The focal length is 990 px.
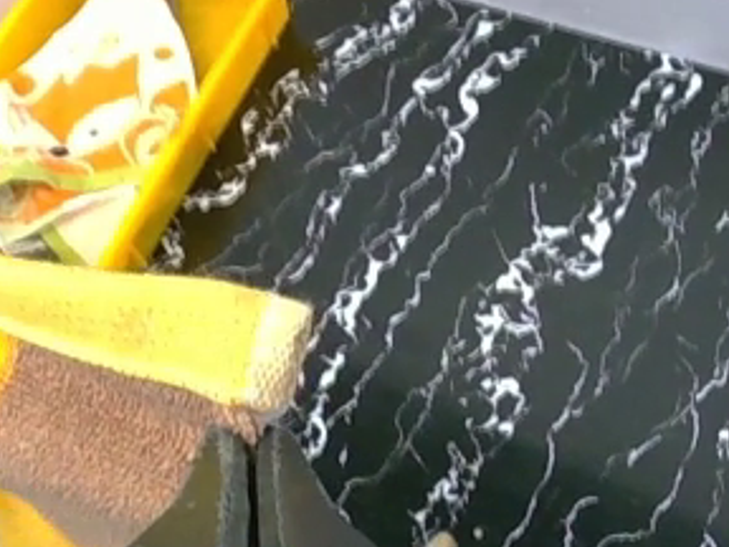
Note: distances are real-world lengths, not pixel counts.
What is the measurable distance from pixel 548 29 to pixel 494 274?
0.246m

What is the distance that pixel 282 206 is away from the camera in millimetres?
791

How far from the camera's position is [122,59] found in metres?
0.853

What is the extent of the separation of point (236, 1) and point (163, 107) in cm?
14.3

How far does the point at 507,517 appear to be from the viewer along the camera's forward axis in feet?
2.034

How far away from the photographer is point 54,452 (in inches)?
6.40

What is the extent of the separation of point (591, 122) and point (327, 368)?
0.281m

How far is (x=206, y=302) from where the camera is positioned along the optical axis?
0.145 meters

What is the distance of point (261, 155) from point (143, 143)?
0.323 ft

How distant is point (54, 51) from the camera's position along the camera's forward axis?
879 millimetres

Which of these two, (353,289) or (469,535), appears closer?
(469,535)

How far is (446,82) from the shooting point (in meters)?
0.834

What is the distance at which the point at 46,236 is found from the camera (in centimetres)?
76.4

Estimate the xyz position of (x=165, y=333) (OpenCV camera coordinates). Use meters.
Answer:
(-0.030, 0.009, 0.148)

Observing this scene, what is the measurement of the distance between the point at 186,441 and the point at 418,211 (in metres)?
0.623

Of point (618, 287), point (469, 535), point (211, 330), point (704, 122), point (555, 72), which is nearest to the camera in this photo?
point (211, 330)

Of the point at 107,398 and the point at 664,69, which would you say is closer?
the point at 107,398

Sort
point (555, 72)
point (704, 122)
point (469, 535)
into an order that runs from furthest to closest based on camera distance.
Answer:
point (555, 72) > point (704, 122) > point (469, 535)

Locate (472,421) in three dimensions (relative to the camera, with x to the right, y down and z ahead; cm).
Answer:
(7.0, 9.8, 66.0)

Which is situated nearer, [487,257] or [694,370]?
[694,370]

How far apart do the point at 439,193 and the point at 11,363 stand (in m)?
0.619

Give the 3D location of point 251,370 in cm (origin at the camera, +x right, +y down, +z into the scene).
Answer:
(-1.6, 1.4, 14.2)

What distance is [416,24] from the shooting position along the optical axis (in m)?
0.881
